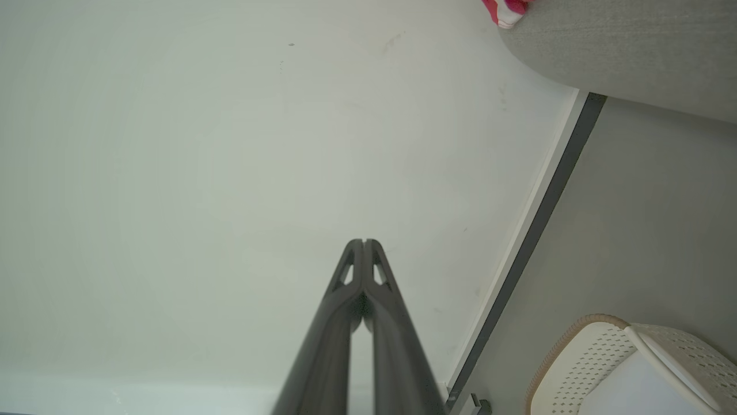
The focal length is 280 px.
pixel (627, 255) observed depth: 0.48 metres.
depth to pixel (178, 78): 0.47 metres.
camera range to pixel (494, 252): 0.72 metres.
